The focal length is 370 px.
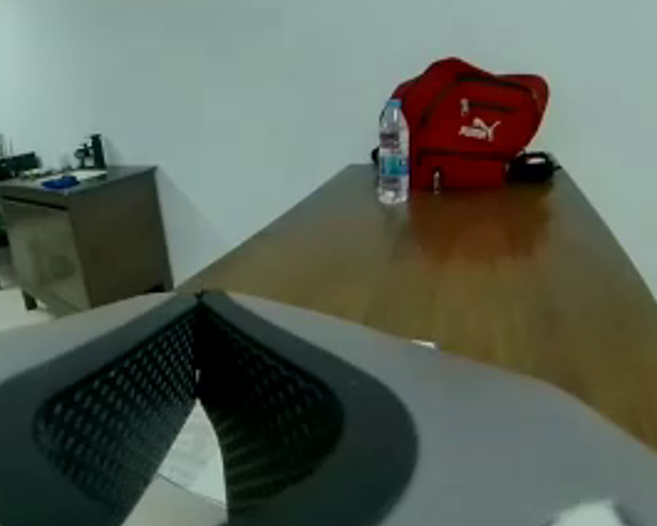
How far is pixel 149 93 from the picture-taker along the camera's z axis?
1324 mm

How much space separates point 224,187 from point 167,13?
0.747 metres

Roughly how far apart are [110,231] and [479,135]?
132.0 cm

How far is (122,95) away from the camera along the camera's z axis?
4.532ft

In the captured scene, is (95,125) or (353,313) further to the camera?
(95,125)

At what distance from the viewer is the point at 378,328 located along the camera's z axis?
441 mm

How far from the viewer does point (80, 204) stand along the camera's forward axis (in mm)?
1193

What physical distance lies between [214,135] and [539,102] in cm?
105.5

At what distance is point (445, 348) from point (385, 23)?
930 mm

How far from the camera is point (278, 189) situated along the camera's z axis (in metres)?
1.314

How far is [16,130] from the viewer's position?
6.006 feet

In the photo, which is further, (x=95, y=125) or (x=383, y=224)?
(x=95, y=125)

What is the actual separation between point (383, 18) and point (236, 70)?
1.766ft

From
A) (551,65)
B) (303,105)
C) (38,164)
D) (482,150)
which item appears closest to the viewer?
(482,150)

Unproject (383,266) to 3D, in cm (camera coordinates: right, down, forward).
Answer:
(7.7, 0.6, 57.3)

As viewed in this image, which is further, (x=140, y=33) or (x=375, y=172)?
(x=140, y=33)

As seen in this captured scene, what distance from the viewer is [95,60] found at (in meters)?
1.350

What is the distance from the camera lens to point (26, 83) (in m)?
1.611

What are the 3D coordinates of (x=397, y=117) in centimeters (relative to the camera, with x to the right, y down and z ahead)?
(15.4, -28.6, 75.8)

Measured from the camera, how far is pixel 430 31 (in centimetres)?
93.1

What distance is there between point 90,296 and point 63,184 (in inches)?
18.22

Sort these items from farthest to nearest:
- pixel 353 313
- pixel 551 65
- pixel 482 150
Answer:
pixel 551 65 > pixel 482 150 > pixel 353 313

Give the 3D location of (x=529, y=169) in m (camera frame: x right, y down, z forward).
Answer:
(0.444, -0.172, 0.814)
